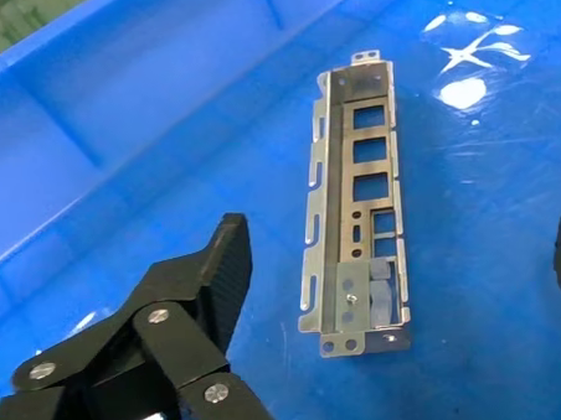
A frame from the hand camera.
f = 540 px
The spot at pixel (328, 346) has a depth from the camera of 6.7 inches.
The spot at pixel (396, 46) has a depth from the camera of 10.8 inches.
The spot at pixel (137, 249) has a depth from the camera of 9.9 inches.
